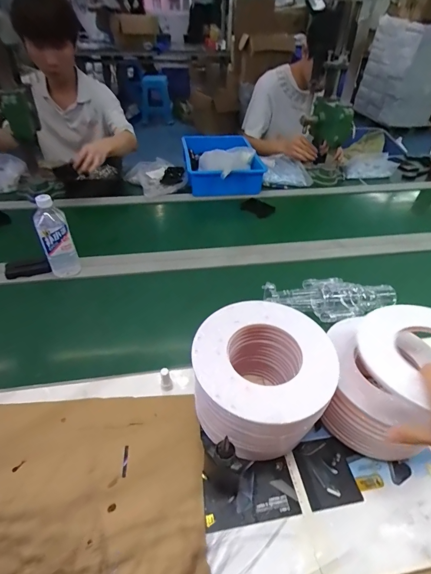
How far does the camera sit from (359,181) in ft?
4.117

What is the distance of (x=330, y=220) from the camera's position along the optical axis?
4.327 ft

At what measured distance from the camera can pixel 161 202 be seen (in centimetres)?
118.4

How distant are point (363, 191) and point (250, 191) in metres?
0.469

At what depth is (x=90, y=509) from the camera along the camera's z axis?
43.8 cm

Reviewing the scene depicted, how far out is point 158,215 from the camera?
1.223 meters

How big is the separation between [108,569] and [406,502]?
0.414 metres

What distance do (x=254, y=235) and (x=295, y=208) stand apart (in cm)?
17.3

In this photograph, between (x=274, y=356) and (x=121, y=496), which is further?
(x=274, y=356)

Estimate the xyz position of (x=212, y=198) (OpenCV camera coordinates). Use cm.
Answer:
(-0.9, -31.5, 116.0)

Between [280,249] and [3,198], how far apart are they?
1.095 m

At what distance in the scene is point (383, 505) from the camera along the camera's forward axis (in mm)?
446

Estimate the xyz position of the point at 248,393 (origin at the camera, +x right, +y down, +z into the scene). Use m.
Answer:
(0.040, 0.132, 0.395)

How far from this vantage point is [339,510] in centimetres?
43.9

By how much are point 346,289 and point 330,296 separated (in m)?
0.040

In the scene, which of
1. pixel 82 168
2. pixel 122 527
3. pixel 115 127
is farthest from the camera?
pixel 115 127

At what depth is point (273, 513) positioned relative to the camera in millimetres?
443

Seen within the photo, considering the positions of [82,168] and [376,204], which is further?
[376,204]

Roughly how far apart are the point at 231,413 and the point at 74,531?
0.267 meters

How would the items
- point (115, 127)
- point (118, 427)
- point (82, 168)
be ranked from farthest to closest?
point (115, 127) > point (82, 168) > point (118, 427)

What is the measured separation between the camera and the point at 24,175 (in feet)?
4.003

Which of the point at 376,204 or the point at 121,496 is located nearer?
the point at 121,496

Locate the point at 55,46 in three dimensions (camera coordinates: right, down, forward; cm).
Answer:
(-45.9, -69.4, 94.4)
